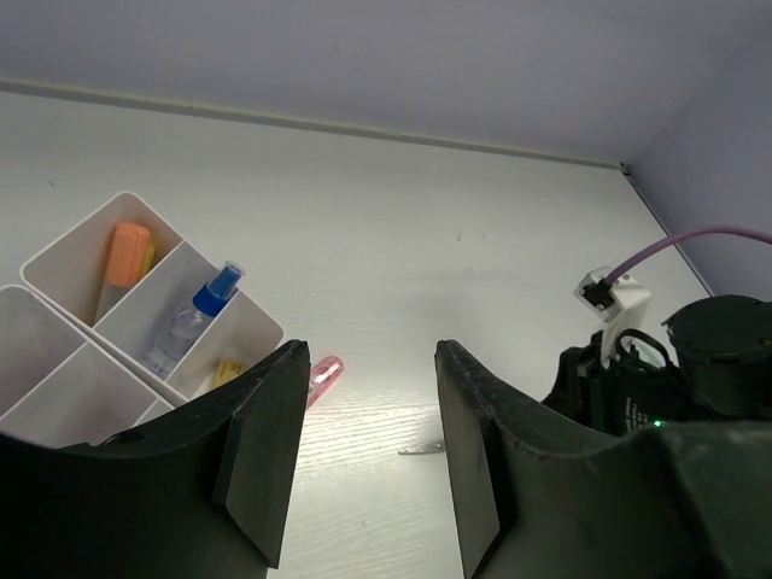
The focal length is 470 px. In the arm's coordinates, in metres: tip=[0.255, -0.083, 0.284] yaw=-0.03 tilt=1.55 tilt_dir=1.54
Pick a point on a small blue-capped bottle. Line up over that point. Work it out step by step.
Small blue-capped bottle: at (194, 316)
Going straight down, the gripper lands at: (260, 531)
Error right in the picture ≈ -0.080 m
Error up in the picture ≈ 0.125 m
Picture right, in the arm's axes = (cos(yaw), sin(yaw)) = (cos(-0.03), sin(-0.03)) = (1.000, -0.030)
Picture up, in the arm's axes = (-sin(yaw), cos(yaw)) = (0.030, 1.000)
Move = error right × picture right + error up × picture up = -0.080 × (1.000, -0.030) + 0.125 × (0.030, 1.000) = (-0.076, 0.127) m
New position = tip + move = (0.255, -0.083) + (-0.076, 0.127) = (0.179, 0.044) m
Distance to move = √((-0.076)² + 0.127²) = 0.148 m
Already lined up (within 0.02 m)? 0.148 ≥ 0.02, so no
